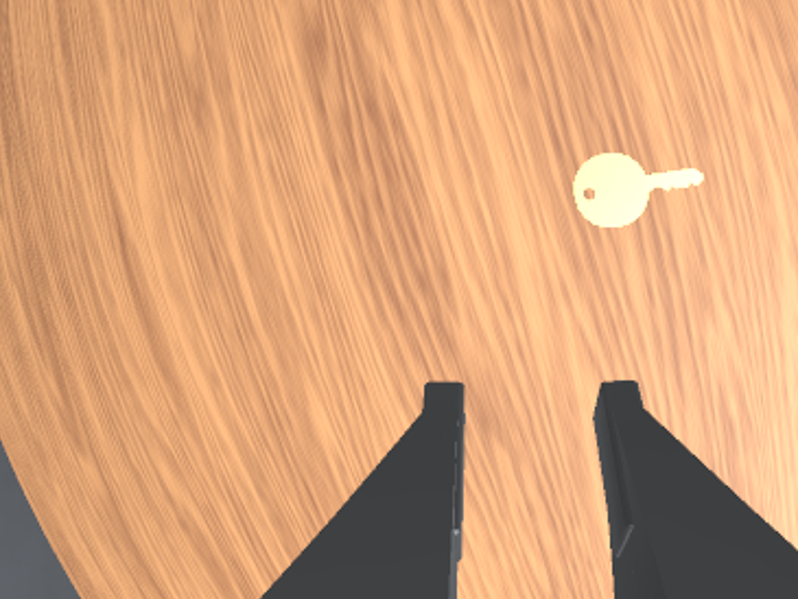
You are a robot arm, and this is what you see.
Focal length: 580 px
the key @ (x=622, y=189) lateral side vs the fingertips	right
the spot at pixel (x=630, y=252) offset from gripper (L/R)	right 4.1 cm
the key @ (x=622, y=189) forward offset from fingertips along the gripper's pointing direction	9.2 cm
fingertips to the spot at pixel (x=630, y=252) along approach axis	8.5 cm
